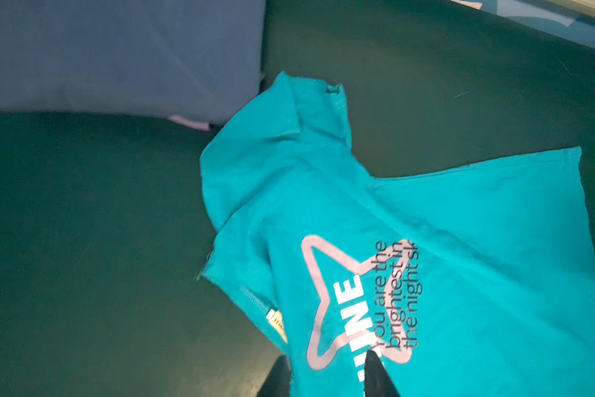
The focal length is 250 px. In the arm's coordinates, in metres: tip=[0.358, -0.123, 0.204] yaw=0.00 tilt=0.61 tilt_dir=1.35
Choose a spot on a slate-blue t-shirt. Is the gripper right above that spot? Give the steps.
Slate-blue t-shirt: pixel (110, 42)
Spot straight below the gripper: (299, 278)
Gap right in the picture ≈ -0.182 m
Gap up in the picture ≈ 0.215 m
Picture right, in the arm's axes = (cos(yaw), sin(yaw)) = (cos(0.00), sin(0.00)) = (1.000, 0.000)
Picture up, in the arm's axes = (-sin(yaw), cos(yaw)) = (0.000, 1.000)
Move = gap right × picture right + gap up × picture up = -0.182 × (1.000, 0.000) + 0.215 × (0.000, 1.000) = (-0.182, 0.215) m
Goal = tip + move = (0.358, -0.123) + (-0.182, 0.215) = (0.176, 0.092) m
Distance to move = √((-0.182)² + 0.215²) = 0.282 m
Lined up (within 0.02 m)? 0.282 ≥ 0.02, so no
